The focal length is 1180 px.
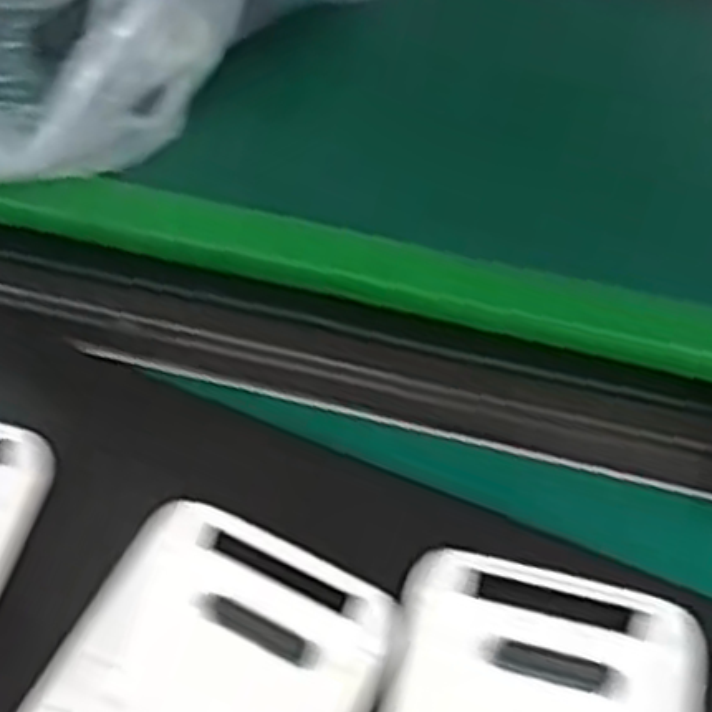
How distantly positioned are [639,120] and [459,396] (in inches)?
6.40

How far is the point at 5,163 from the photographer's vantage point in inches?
15.91

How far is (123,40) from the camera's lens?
1.329ft

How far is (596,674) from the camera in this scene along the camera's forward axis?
0.423 meters

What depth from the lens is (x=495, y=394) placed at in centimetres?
53.4

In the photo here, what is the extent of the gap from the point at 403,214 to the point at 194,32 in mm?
151

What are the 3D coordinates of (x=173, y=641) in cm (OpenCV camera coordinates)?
(-6.5, 10.2, 41.5)

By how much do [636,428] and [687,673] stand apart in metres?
0.129

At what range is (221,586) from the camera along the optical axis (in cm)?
42.7

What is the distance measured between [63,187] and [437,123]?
192 millimetres

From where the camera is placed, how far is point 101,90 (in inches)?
16.04

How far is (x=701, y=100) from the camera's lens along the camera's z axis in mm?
588

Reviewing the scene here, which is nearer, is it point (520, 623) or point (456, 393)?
point (520, 623)

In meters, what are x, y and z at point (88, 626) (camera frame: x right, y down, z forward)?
(-0.094, 0.095, 0.407)

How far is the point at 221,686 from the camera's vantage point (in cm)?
41.2

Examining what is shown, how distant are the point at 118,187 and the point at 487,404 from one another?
199mm

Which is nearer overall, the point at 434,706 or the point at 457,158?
the point at 434,706

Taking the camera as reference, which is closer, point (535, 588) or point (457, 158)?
point (535, 588)

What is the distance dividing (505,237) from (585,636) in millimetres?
203

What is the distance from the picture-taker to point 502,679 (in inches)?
16.52

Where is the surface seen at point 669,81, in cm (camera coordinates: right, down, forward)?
(14.7, -13.0, 57.8)
